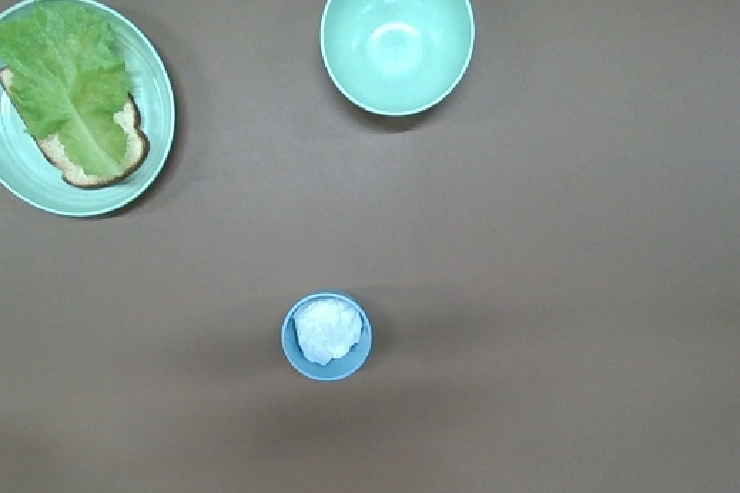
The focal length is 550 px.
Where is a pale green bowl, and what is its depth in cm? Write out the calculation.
Location: (398, 32)
Opposite edges: (321, 45), (472, 45)
Size in the image = 472 - 321 = 151 px
Physical size: about 13.5 cm
Distance from the camera = focal length * physical size / size in the image = 550 * 13.5 / 151 = 49.2 cm
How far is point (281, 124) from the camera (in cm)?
54.6
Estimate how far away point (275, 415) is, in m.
0.606
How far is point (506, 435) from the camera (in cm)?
60.9
